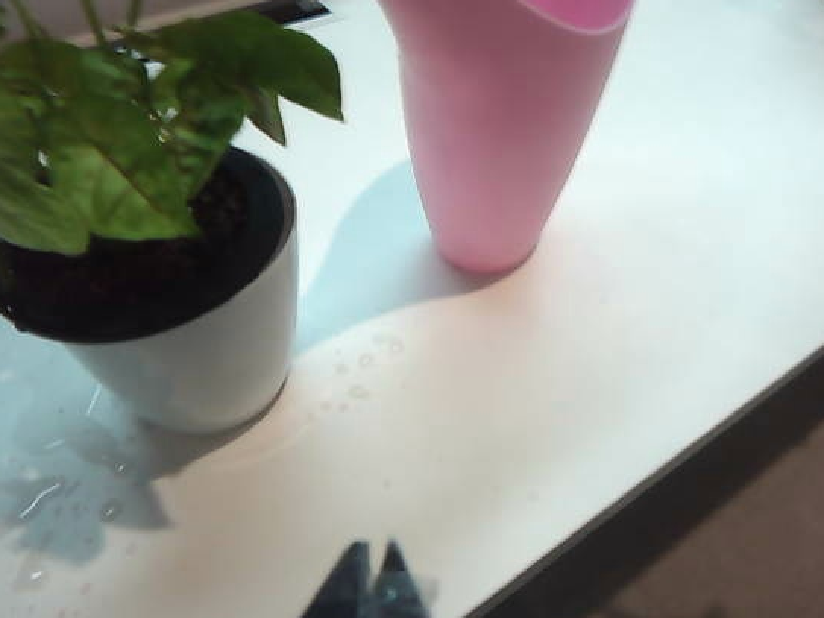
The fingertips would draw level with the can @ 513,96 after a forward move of eleven inches.
